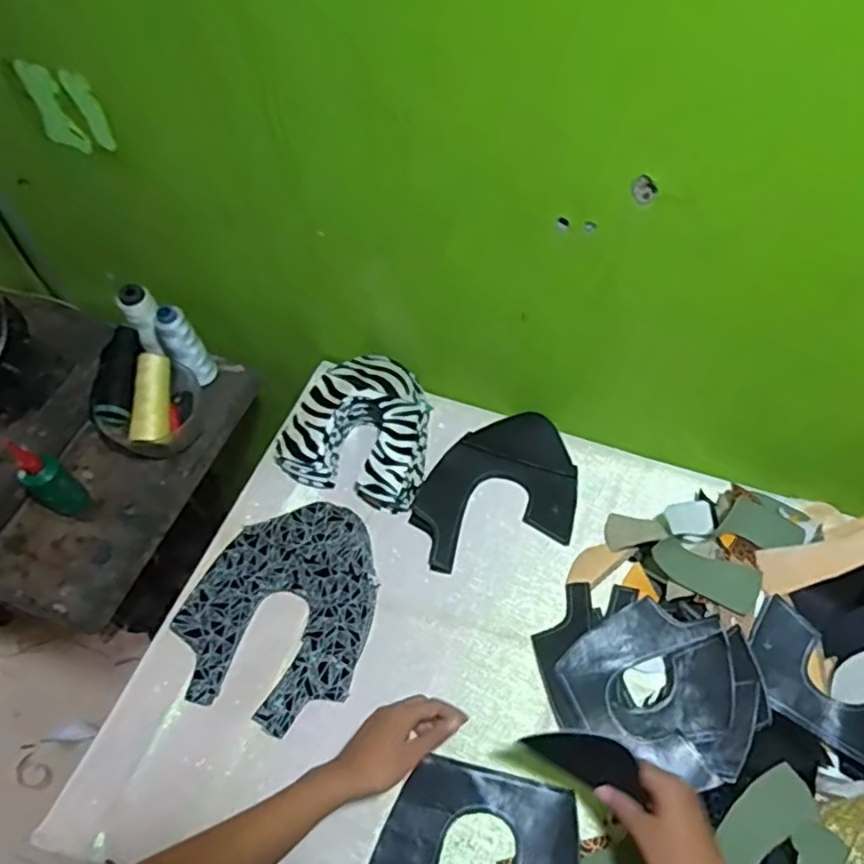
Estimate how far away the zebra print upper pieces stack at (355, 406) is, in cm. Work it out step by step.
Opposite edges: (377, 355), (378, 510)
True size ~ 18.7 cm
Size in pixels = sqrt((378 - 377)**2 + (510 - 355)**2) = 155 px
Focal length ~ 650 px
Depth = focal length * true size / size in pixels = 650 * 18.7 / 155 = 78.4 cm
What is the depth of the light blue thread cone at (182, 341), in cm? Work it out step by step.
Opposite edges: (157, 307), (210, 385)
True size ~ 11.7 cm
Size in pixels = sqrt((210 - 157)**2 + (385 - 307)**2) = 94 px
Depth = focal length * true size / size in pixels = 650 * 11.7 / 94 = 80.9 cm
